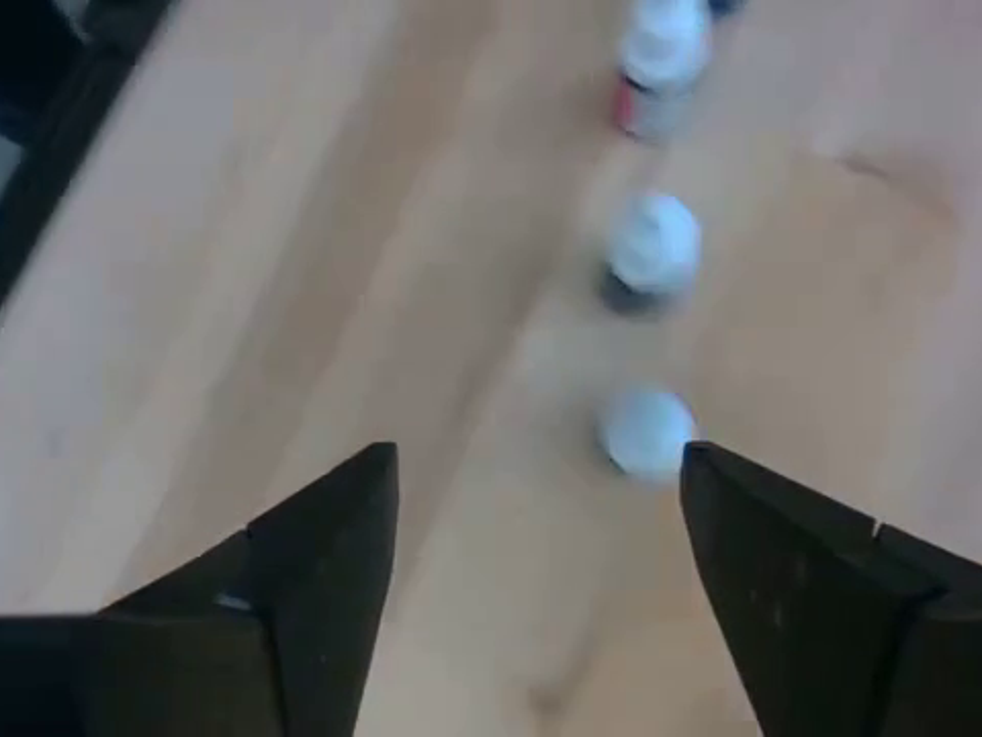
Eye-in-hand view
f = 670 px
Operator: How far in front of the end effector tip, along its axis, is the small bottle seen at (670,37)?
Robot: I'd say 6.0 cm.
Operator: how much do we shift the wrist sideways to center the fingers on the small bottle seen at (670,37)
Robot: Maybe 2.6 cm to the right.
